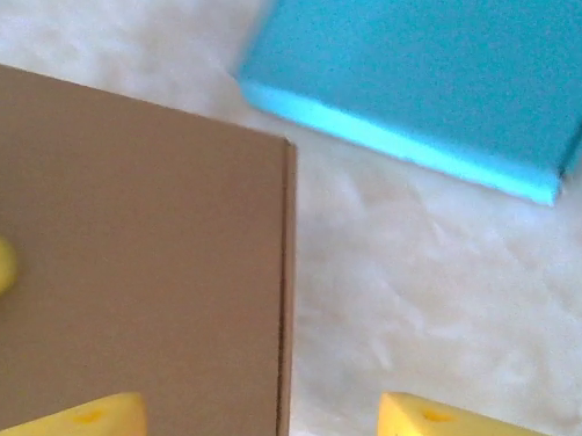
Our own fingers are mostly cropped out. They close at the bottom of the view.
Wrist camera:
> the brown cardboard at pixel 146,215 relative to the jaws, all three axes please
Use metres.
0.046 meters to the left, 0.002 meters up, 0.103 meters forward
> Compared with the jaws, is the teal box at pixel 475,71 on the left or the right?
right
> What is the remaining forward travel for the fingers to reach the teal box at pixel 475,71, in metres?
0.170 meters
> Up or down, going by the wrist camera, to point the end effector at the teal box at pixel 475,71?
up
